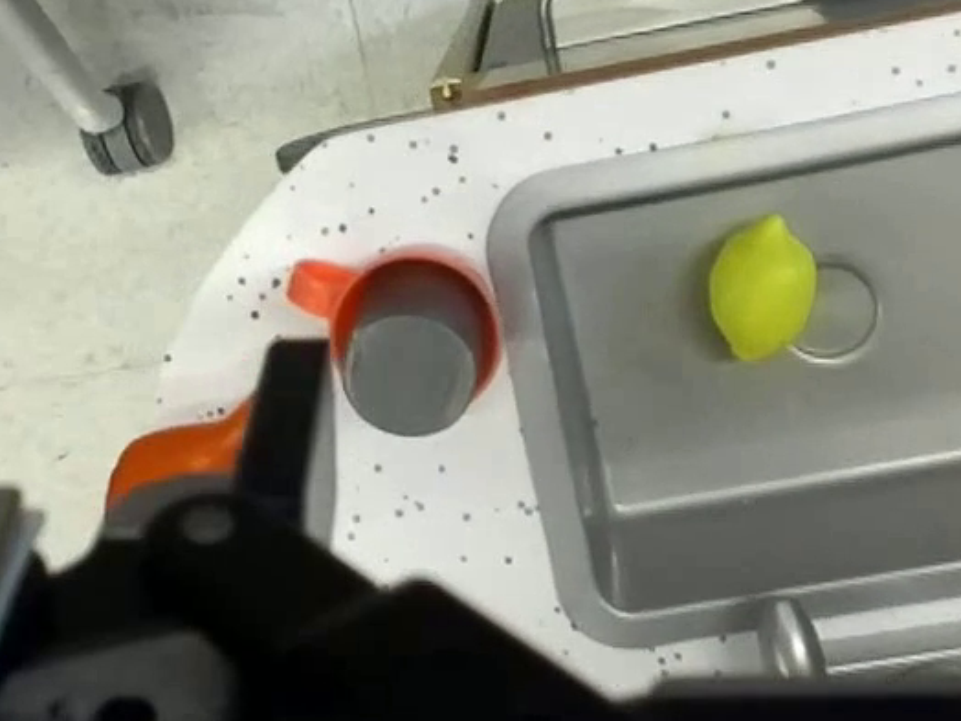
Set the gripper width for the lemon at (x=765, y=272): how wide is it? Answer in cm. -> roughly 4.4 centimeters
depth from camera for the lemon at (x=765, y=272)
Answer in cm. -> Approximately 51.4 centimeters.
